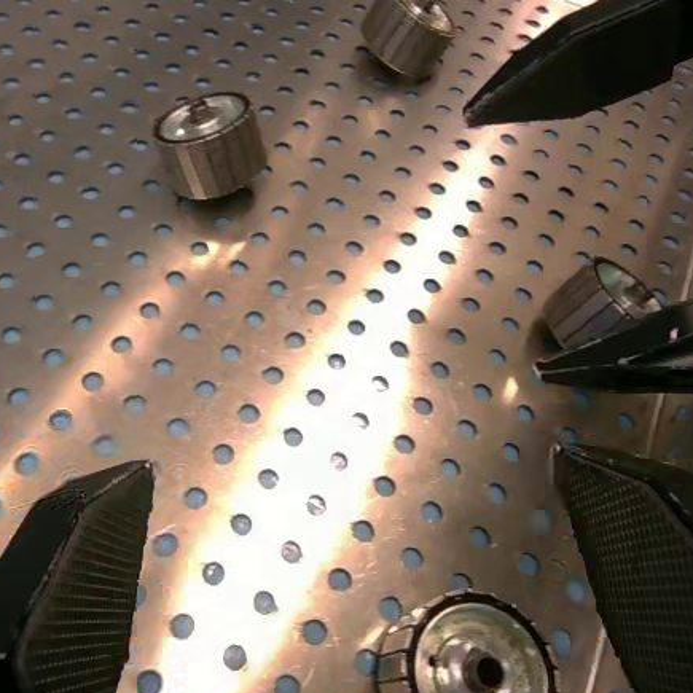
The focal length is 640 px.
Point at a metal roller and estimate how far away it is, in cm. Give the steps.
Position in the image: (211, 144)
Opposite edges: (194, 99), (229, 193)
Apparent size = sqrt((229 - 194)^2 + (193 - 99)^2) = 100 px
Physical size: about 4.2 cm
Depth = focal length * physical size / apparent size = 640 * 4.2 / 100 = 26.9 cm
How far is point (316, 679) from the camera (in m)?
0.192
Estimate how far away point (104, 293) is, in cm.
24.8
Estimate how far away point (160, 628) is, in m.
0.193
